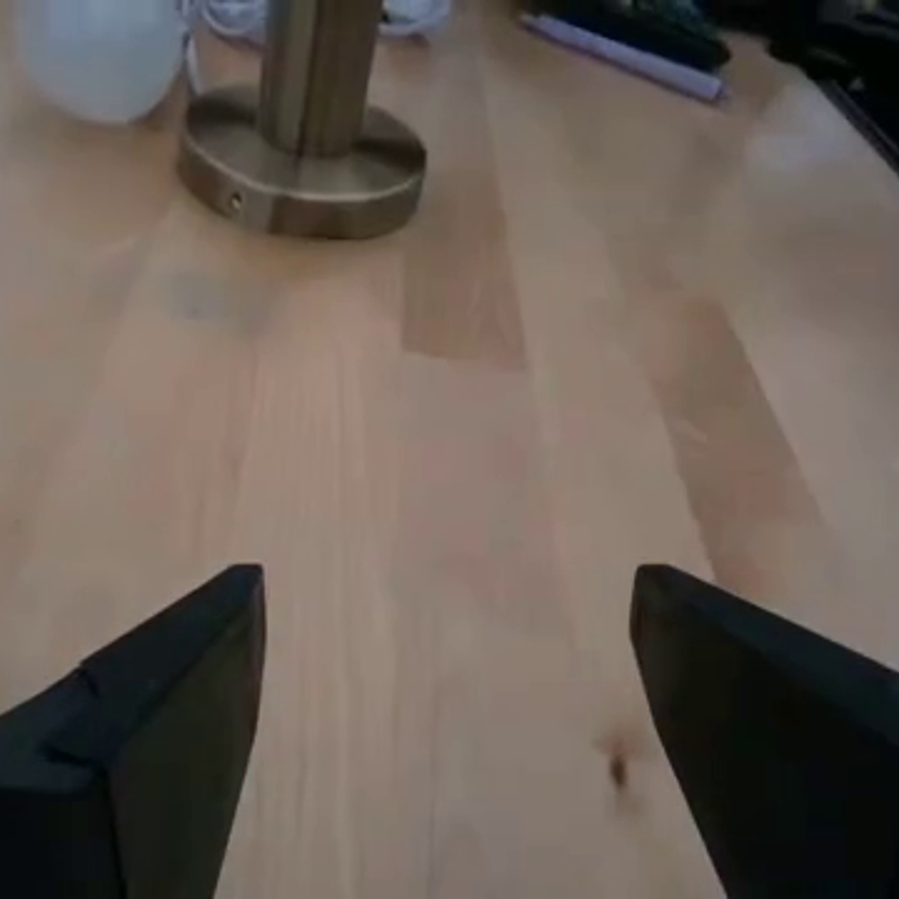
Input: Estimate how much forward motion is left before the fingertips draw level with the bulb. Answer in centimetres.
Output: 22 cm
Input: how far left or right do the fingers have to go to be in line with the bulb
Answer in centimetres.
Output: Left: 11 cm
Input: Is moving up or moving down in the wrist cam view what aims the gripper at the bulb?
Output: Up
